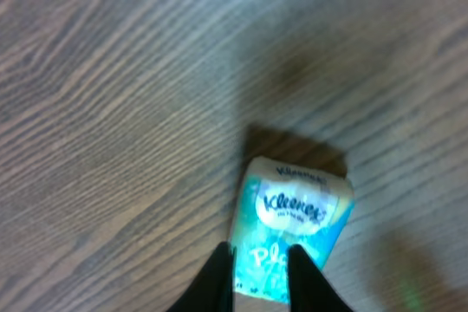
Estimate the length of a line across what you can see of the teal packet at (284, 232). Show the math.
Real size ≈ 4.9 cm
Edge pixels: (233, 221), (333, 244)
Size in the image = √((333 − 233)² + (244 − 221)²) = 103 px
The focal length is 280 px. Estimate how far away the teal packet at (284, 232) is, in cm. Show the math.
Depth = focal length × real size / size in the image = 280 × 4.9 / 103 = 13.3 cm
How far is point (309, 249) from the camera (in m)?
0.13
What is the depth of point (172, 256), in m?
0.18
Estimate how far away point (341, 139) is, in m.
0.14
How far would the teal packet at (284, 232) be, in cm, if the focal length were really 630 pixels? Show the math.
Depth = focal length × real size / size in the image = 630 × 4.9 / 103 = 30.0 cm
